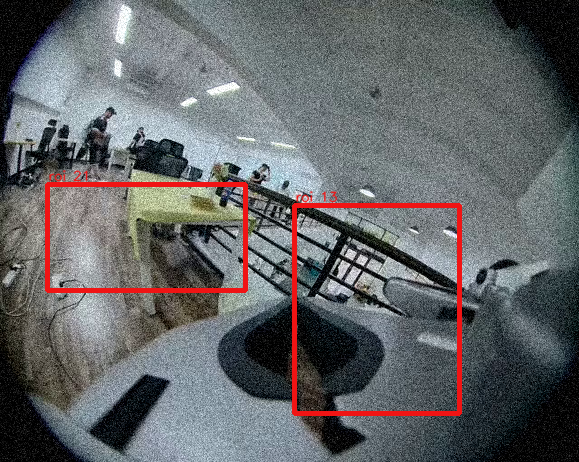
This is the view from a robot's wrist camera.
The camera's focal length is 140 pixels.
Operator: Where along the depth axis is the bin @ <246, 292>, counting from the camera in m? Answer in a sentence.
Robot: Along the camera's viewing axis, the bin @ <246, 292> is 0.78 metres out.
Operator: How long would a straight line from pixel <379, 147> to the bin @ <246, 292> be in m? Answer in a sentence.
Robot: A string stretched from pixel <379, 147> to the bin @ <246, 292> would measure 4.32 metres.
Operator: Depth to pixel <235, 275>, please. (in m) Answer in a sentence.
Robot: Along the camera's viewing axis, pixel <235, 275> is 1.30 metres out.
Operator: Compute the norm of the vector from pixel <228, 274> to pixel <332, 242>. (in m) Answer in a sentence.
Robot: A string stretched from pixel <228, 274> to pixel <332, 242> would measure 6.65 metres.
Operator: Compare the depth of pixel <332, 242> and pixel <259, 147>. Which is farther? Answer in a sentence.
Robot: Of pixel <332, 242> and pixel <259, 147>, the one sitting further away is pixel <332, 242>.
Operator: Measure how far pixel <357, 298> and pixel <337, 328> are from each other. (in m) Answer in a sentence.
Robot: From pixel <357, 298> to pixel <337, 328> it is 6.81 metres.
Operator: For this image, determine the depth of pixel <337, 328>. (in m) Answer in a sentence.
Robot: Pixel <337, 328> has a depth from the camera of 0.06 metres.
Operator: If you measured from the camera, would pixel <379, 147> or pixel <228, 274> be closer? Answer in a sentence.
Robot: Of pixel <379, 147> and pixel <228, 274>, the shallower in depth is pixel <228, 274>.
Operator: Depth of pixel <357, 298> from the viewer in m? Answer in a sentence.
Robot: The depth of pixel <357, 298> is 5.41 metres.
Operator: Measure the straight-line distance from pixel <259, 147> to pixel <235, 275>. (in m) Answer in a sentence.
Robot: The distance separating pixel <259, 147> and pixel <235, 275> is roughly 6.30 metres.
